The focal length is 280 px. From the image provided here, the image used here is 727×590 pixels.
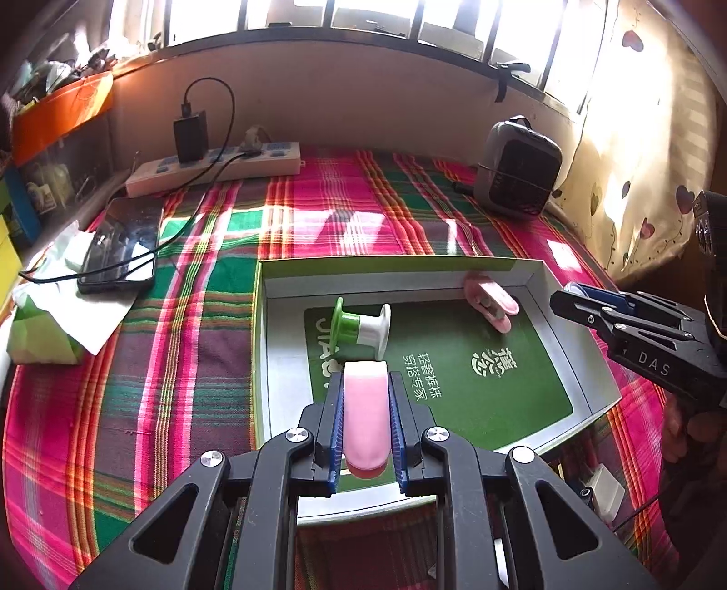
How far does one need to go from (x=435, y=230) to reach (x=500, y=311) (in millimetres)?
124

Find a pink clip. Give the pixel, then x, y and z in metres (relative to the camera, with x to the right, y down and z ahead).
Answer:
(491, 302), at (0.099, -0.005, 0.201)

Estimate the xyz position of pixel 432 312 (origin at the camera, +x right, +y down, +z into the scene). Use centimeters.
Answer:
(5.2, 0.3, 20.5)

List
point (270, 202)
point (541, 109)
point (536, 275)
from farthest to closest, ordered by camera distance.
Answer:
point (541, 109) → point (270, 202) → point (536, 275)

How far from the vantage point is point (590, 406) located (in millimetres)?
167

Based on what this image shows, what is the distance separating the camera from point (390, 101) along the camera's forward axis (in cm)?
37.3

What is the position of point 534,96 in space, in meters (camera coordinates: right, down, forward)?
(0.339, -0.419, 0.353)

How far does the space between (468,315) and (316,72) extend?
0.423m

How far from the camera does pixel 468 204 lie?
355 millimetres

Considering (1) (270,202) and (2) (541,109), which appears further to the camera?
(2) (541,109)

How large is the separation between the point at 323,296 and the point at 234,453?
121 millimetres

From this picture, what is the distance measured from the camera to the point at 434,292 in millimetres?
216

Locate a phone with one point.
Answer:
(121, 245)

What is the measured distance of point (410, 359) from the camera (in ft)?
0.581

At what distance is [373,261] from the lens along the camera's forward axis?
18.7 centimetres

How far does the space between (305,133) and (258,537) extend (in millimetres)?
501

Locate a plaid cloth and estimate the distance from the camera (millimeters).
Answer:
[182, 363], 150 millimeters

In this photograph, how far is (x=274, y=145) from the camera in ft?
1.119

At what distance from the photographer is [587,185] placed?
1.403 feet

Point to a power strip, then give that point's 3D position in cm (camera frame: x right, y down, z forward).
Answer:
(214, 170), at (-19.1, -17.7, 29.2)

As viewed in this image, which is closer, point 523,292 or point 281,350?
point 281,350

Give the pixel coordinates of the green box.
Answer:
[273,363]
